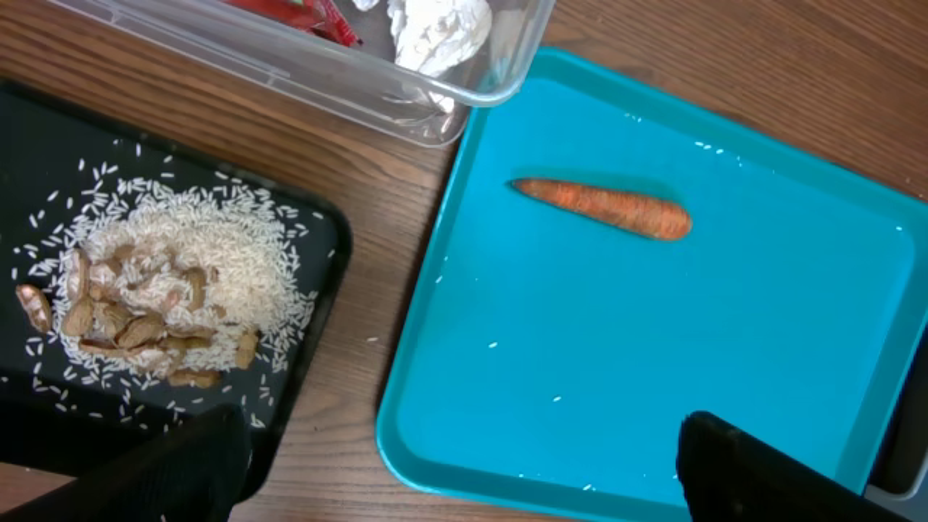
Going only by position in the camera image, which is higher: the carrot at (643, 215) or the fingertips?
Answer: The carrot at (643, 215)
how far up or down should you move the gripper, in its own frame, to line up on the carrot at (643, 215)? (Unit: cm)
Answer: down: 3.6
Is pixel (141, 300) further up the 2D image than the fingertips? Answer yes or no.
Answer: Yes
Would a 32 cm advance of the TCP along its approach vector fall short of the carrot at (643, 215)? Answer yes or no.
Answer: No
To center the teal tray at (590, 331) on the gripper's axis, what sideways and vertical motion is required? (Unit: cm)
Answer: right: 9.1, then down: 12.1
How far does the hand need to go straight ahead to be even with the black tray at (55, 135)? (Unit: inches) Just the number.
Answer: 7.4
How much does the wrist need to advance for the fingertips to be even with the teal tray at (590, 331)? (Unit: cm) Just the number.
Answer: 21.1
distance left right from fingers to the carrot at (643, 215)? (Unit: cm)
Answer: right: 11.7
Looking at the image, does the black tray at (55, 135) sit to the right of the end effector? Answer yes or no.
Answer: No
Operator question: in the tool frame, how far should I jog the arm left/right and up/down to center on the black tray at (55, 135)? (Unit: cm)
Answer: left: 22.3, then up: 2.2
